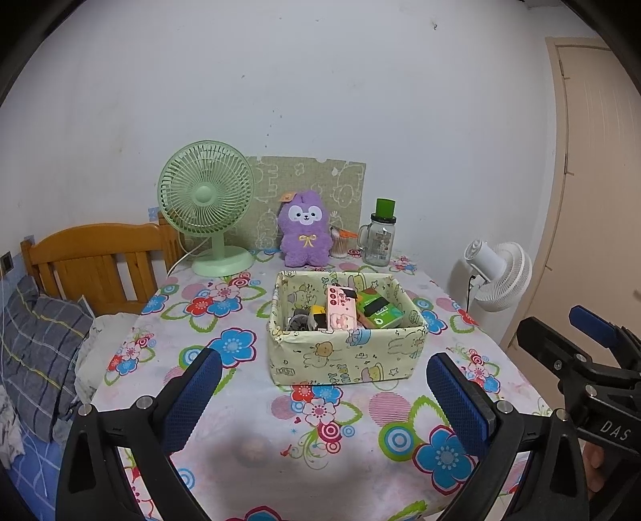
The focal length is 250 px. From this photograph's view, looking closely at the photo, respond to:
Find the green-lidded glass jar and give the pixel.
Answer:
(381, 237)

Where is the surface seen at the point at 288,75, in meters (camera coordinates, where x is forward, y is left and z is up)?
(0.515, 0.099, 0.582)

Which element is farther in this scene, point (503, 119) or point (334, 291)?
point (503, 119)

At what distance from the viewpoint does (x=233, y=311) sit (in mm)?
452

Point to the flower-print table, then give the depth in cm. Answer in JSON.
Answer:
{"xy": [349, 437], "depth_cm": 24.4}

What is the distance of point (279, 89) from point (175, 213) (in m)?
0.45

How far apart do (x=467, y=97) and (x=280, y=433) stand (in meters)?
1.08

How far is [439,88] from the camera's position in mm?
579

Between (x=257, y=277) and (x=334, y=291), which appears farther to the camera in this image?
(x=257, y=277)

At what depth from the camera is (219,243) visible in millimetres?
594

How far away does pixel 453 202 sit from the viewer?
79.0 cm

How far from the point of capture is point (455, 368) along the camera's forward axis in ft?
0.29

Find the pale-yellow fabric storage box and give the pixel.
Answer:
(347,327)

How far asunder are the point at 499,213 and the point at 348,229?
700mm

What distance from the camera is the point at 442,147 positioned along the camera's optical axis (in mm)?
687

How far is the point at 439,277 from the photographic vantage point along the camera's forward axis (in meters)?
0.93

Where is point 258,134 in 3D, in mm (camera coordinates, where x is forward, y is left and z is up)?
(591, 182, 410)

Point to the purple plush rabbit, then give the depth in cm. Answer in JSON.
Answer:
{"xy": [305, 235], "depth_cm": 62.6}

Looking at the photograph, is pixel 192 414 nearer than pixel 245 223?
Yes

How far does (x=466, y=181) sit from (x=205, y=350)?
0.97 m

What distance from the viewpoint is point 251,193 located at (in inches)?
19.57
